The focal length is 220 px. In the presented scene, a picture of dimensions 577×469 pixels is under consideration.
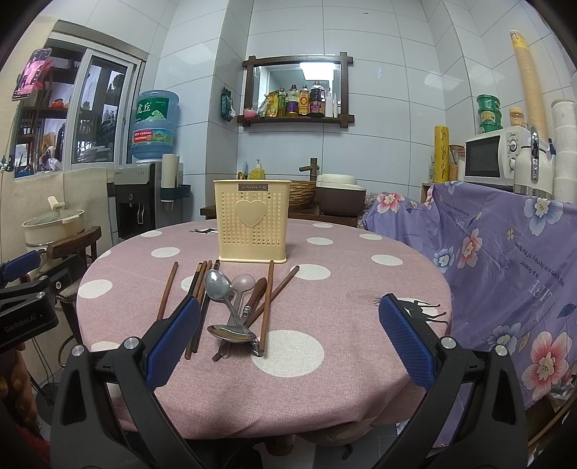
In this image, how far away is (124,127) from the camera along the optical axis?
0.953 meters

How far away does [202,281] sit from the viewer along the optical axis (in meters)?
0.317

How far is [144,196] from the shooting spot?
910mm

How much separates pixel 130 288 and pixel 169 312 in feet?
0.343

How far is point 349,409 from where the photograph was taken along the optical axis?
0.421 ft

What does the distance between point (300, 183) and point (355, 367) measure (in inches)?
37.56

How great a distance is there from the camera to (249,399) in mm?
135

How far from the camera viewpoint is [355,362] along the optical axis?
17.7cm

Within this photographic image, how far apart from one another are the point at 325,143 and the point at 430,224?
82.2cm

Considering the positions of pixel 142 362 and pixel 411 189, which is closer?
pixel 142 362

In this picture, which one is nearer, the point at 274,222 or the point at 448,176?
the point at 274,222

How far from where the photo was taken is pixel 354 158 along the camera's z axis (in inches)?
52.39

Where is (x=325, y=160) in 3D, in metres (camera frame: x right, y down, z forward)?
(0.233, -0.466, 1.371)

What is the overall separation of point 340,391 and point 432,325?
15.8 centimetres

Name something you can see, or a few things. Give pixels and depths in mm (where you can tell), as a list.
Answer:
- sink counter [314,211]: 1086 mm
- microwave [494,160]
- pink spoon [243,283]: 312 mm
- round pink polka-dot table [360,289]: 324 mm
- cream perforated utensil holder [252,225]: 402 mm
- purple floral cloth [504,271]

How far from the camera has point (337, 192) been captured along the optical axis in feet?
3.034

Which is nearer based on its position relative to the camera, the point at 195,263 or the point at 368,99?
the point at 195,263

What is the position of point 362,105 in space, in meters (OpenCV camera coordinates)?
(0.481, -0.839, 1.229)
